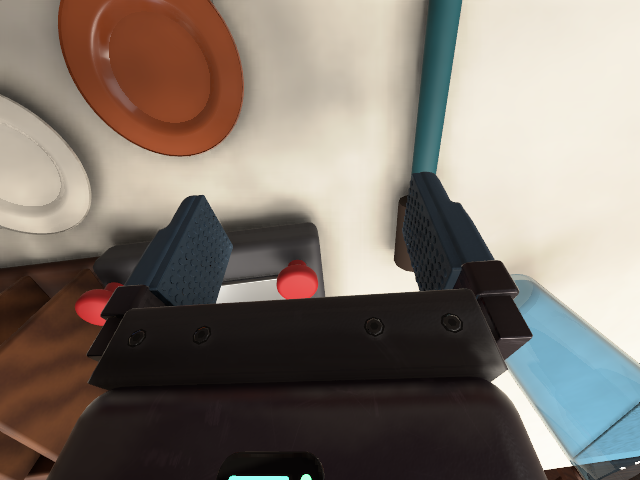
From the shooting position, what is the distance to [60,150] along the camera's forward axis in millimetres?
173

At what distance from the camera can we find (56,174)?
18.6cm

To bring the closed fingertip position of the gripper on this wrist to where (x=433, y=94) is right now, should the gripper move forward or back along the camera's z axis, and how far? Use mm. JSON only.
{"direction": "forward", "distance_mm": 33}

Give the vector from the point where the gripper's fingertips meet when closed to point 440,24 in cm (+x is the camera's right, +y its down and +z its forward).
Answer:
(7.4, -10.9, 1.6)

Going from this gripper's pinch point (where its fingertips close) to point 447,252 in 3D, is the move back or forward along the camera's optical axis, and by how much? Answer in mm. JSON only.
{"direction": "back", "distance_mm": 49}

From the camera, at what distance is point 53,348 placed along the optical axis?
0.182 metres

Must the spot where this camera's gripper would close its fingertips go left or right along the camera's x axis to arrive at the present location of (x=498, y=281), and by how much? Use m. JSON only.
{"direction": "right", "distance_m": 0.054}

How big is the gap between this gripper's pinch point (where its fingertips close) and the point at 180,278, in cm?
6.4

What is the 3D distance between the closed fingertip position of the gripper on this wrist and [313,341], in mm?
79

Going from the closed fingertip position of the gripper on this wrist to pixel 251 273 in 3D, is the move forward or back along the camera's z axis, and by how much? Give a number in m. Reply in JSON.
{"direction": "forward", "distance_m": 0.081}

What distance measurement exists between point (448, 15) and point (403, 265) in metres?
0.171

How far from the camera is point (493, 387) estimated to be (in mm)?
51

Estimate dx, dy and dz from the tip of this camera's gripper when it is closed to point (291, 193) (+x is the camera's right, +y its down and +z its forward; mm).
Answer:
(-19, -26, 84)

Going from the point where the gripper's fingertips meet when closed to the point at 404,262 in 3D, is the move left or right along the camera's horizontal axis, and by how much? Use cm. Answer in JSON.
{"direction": "right", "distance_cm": 8.0}

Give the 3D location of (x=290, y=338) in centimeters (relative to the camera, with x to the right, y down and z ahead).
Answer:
(-0.7, 2.4, 6.2)

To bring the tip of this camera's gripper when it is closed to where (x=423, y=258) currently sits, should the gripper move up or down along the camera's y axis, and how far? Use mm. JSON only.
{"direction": "down", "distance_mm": 20}

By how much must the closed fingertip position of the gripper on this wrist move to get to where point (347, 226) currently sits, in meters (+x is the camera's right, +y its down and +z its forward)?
(0.030, 0.001, 0.106)

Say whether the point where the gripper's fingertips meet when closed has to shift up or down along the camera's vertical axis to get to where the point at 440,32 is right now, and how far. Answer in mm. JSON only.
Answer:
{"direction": "up", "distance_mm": 106}
